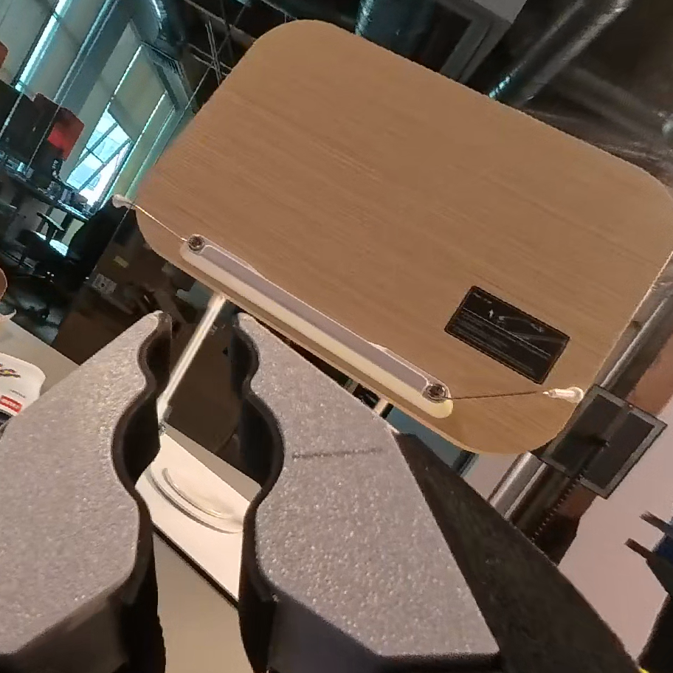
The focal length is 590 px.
**Question:** From the camera's point of view, which is nearer: the surface at (71, 474) or the surface at (371, 205)?
**Answer:** The surface at (71, 474)

**Question:** how far away is the surface at (371, 205) from the surface at (122, 672)
**Answer:** Approx. 349 millimeters

**Question:** The surface at (122, 672) or the surface at (203, 536), farther from camera?
**Answer:** The surface at (203, 536)

